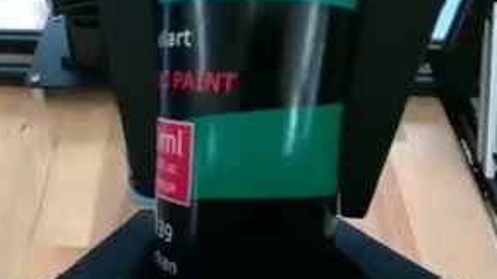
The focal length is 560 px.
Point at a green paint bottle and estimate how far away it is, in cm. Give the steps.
Position in the image: (251, 149)
Edge pixels: (157, 127), (337, 132)
Size in the image = sqrt((337 - 157)^2 + (132 - 127)^2) = 180 px
True size ≈ 2.6 cm
Distance from the camera = focal length * true size / size in the image = 560 * 2.6 / 180 = 8.1 cm
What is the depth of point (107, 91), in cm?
56.9
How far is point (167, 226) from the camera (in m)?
0.08
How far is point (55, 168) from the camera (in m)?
0.50
